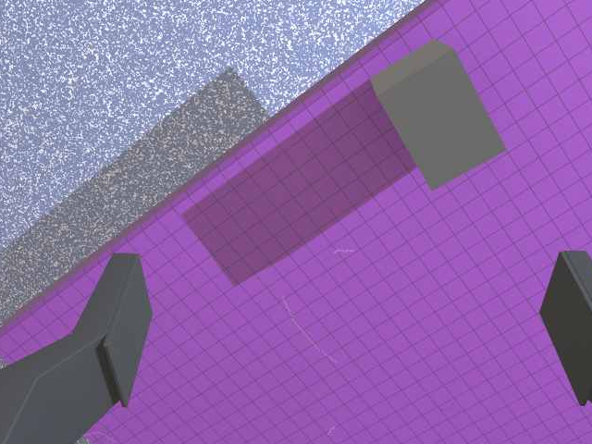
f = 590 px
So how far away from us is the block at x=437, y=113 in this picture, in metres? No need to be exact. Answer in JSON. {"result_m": 0.18}
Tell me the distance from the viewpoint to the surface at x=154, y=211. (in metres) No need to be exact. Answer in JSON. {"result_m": 0.25}
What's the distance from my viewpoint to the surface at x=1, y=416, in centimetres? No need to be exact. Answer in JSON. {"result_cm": 10}
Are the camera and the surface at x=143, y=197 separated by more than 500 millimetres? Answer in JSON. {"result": true}
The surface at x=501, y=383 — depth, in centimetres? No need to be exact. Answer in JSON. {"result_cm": 26}
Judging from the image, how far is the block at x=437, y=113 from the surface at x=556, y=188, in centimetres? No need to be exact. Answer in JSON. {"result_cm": 7}
